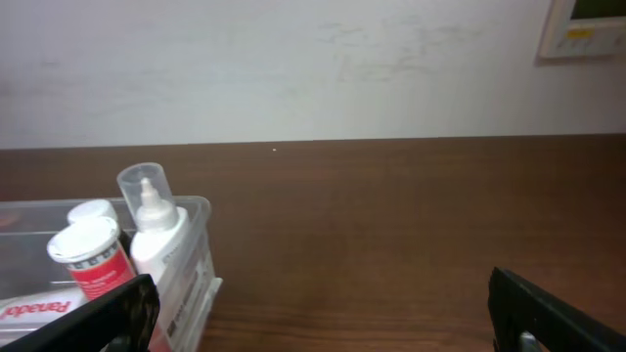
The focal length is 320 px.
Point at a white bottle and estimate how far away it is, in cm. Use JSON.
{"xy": [161, 219], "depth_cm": 23.6}
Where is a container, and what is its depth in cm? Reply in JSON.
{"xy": [33, 220], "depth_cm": 30.1}
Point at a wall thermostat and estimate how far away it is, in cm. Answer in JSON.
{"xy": [585, 24], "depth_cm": 49.0}
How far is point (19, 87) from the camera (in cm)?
62.3
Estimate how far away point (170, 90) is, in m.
0.606
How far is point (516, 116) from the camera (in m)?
0.579
